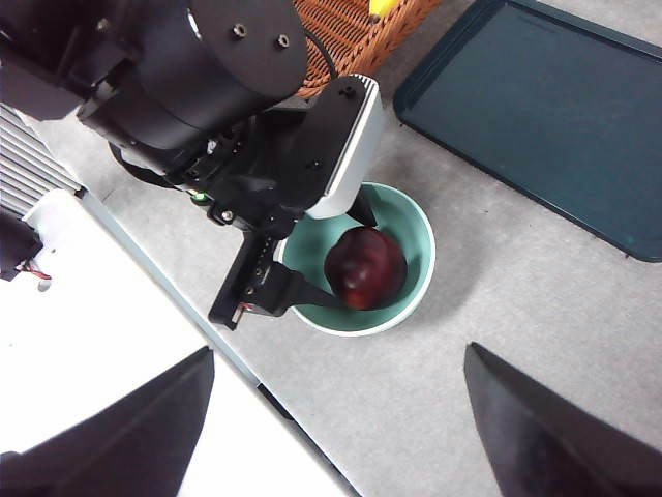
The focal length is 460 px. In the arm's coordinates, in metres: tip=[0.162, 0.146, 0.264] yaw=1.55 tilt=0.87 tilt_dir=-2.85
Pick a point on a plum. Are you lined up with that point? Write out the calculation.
Plum: at (364, 267)
Spot straight below the gripper: (453, 430)
Offset right in the picture ~ -0.042 m
Offset up in the picture ~ 0.101 m
Picture right, in the arm's axes = (cos(yaw), sin(yaw)) = (cos(1.55), sin(1.55)) = (0.021, 1.000)
Picture up, in the arm's axes = (-sin(yaw), cos(yaw)) = (-1.000, 0.021)
Move = offset right * picture right + offset up * picture up = -0.042 * (0.021, 1.000) + 0.101 * (-1.000, 0.021) = (-0.102, -0.040) m
Target = tip + move = (0.162, 0.146) + (-0.102, -0.040) = (0.060, 0.106) m
Distance to move = sqrt((-0.102)**2 + (-0.040)**2) = 0.110 m
Lined up (within 0.02 m)? 0.110 >= 0.02, so no
